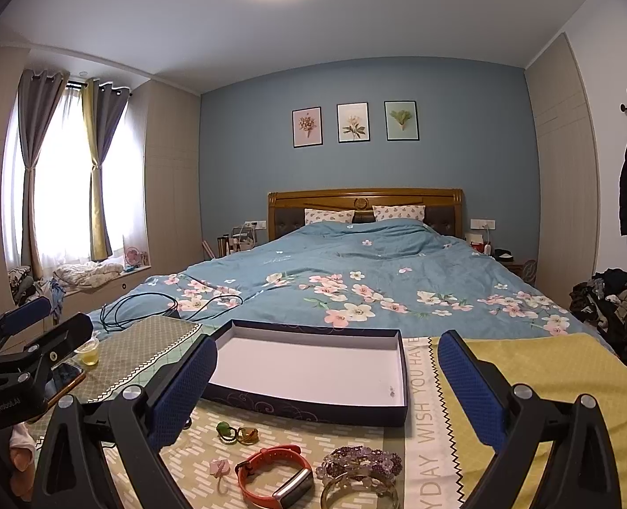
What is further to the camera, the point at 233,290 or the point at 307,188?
the point at 307,188

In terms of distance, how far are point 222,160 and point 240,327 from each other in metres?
2.775

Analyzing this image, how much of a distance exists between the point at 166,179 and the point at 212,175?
1.922 feet

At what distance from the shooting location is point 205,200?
2.972 metres

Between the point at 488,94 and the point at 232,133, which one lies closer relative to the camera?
the point at 488,94

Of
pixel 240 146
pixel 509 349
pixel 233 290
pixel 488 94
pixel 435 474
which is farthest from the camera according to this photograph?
pixel 240 146

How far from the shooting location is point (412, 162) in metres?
2.242

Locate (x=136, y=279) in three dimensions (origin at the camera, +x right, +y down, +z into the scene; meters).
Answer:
(-1.643, 0.224, 2.131)

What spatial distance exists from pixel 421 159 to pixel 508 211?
96.8cm

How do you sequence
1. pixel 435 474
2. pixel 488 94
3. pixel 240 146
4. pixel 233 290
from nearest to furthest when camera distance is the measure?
1. pixel 435 474
2. pixel 233 290
3. pixel 488 94
4. pixel 240 146

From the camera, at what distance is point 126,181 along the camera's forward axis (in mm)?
2234

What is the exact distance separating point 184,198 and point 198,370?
120.50 inches

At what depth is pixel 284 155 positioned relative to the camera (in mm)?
2593

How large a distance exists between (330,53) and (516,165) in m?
2.068

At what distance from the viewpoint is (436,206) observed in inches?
83.89

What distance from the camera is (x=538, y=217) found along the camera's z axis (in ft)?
6.321

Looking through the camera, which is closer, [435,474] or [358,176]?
[435,474]

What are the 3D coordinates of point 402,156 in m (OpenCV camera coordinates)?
(0.798, -0.896, 2.257)

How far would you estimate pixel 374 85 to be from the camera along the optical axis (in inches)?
86.54

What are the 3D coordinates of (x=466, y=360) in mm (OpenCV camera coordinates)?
(50, 35, 75)

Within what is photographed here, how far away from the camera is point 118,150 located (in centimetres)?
210.6

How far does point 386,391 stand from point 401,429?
0.069 metres

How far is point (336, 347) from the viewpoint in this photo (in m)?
0.428
